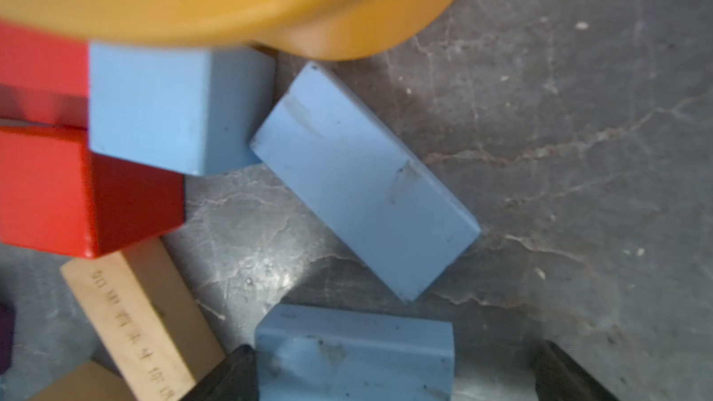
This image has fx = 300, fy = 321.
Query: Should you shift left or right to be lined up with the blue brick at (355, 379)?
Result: Left.
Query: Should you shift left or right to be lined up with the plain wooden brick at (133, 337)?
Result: Left.
